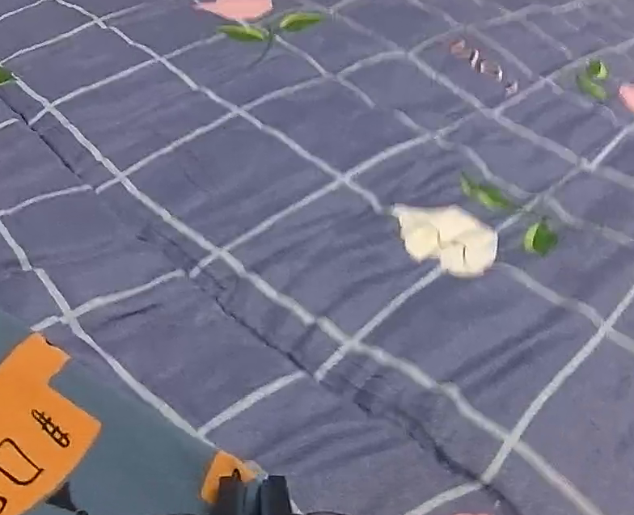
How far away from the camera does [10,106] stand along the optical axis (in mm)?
274

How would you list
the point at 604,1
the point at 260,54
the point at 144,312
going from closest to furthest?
the point at 144,312, the point at 260,54, the point at 604,1

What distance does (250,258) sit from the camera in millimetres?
228

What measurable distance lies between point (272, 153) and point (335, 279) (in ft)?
0.264

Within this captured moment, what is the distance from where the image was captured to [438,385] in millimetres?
188

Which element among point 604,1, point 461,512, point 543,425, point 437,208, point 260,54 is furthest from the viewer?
point 604,1

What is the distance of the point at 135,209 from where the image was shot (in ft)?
0.782

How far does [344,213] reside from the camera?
0.252 m

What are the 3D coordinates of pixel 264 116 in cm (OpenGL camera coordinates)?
(-2.5, 7.1, -29.4)

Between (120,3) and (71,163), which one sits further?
(120,3)

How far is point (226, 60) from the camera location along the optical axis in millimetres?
327

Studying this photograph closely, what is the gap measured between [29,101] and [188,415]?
19.9 centimetres

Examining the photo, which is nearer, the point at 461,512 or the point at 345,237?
the point at 461,512

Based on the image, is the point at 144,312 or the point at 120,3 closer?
the point at 144,312

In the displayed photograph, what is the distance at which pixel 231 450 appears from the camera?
16.5cm

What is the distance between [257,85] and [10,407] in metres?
0.212

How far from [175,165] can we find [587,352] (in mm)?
187

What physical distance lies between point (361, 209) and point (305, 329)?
72mm

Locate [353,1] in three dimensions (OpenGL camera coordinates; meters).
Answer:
(0.030, 0.189, -0.413)

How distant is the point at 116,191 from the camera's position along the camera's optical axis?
24.4 centimetres

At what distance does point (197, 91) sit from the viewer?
0.301m

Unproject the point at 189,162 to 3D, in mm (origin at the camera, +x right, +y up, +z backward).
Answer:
(-56, 43, -262)

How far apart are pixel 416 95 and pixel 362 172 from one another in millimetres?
88
